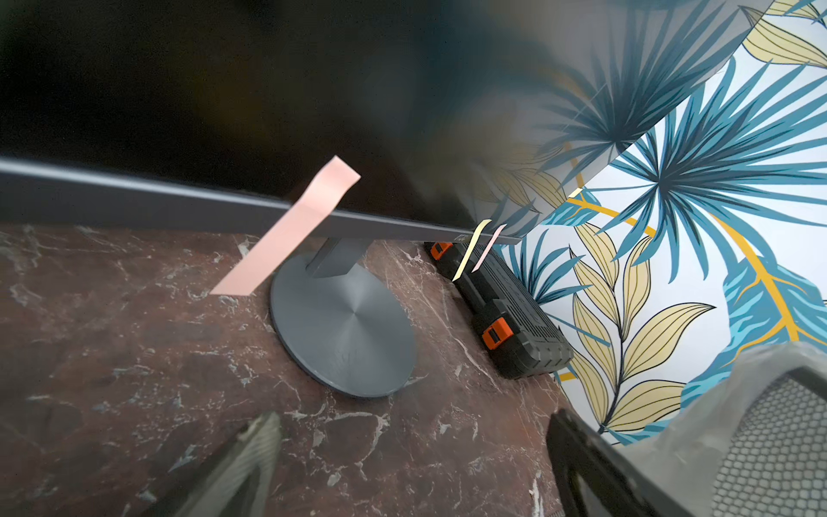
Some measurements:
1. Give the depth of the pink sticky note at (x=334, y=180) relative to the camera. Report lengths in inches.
4.6in
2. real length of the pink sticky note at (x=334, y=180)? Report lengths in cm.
7.5cm
